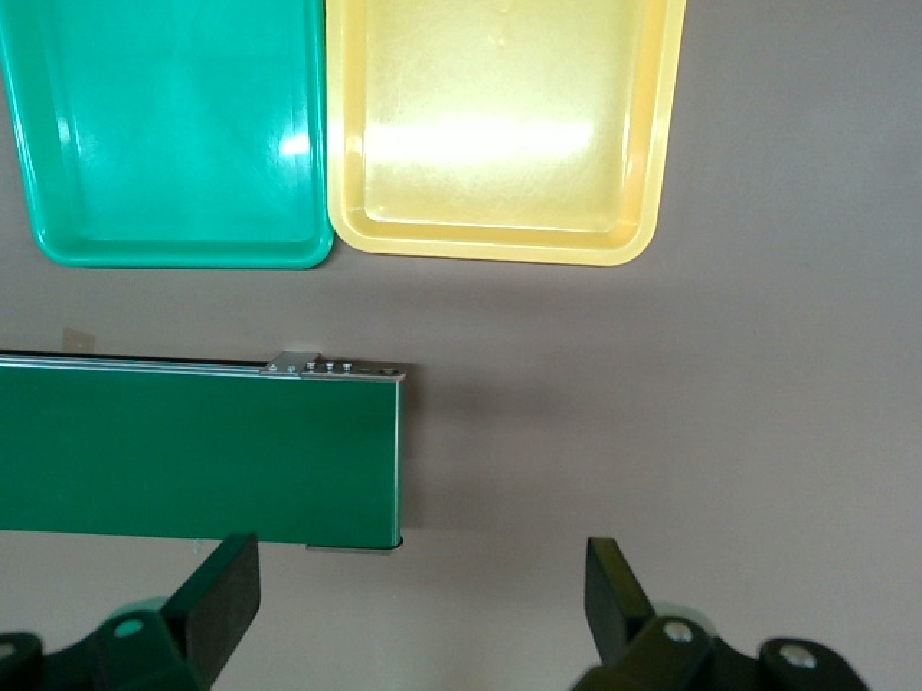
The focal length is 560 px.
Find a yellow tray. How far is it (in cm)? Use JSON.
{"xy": [500, 125], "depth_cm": 45.5}
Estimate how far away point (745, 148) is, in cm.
45.6
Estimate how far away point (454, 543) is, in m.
0.554
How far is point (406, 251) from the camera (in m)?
0.458
